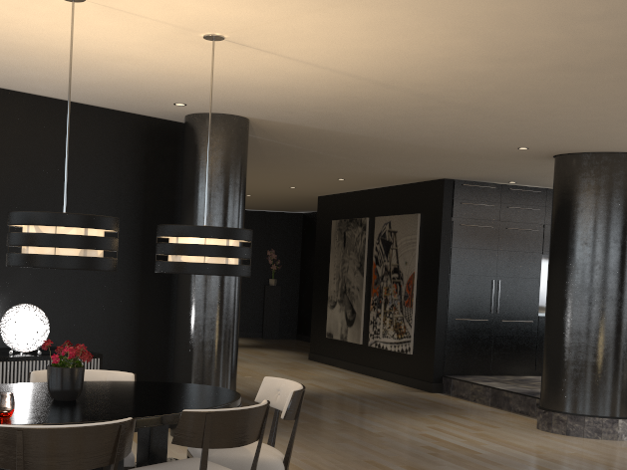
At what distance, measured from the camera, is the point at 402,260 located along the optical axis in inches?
477

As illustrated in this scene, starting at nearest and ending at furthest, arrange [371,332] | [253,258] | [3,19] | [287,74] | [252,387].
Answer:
[3,19]
[287,74]
[252,387]
[371,332]
[253,258]

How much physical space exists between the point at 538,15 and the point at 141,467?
293 centimetres

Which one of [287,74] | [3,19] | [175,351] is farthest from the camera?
[175,351]

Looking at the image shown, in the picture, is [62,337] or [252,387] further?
[252,387]

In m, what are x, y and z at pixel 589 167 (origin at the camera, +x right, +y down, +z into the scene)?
(2.62, -0.63, 8.73)

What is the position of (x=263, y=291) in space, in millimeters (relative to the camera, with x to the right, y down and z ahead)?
(-1073, 1212, 18884)

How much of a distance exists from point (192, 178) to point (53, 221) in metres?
3.39

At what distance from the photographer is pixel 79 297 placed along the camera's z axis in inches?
277

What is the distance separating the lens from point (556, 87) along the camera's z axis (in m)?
5.94

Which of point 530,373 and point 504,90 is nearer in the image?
point 504,90

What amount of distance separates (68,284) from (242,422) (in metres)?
3.35

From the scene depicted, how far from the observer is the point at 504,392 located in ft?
33.5

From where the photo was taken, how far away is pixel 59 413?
12.5ft

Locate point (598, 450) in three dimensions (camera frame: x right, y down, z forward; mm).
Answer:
(2531, 1926, 7950)

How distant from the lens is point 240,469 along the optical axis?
476 centimetres

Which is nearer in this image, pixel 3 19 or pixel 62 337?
pixel 3 19

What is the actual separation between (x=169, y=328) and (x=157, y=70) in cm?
272

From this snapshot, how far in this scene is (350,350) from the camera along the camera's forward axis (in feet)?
43.8

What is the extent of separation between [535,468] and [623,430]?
77.4 inches

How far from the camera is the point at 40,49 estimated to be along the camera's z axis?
5336 millimetres

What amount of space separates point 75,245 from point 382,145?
17.1 ft

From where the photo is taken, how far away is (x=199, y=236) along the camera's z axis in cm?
463
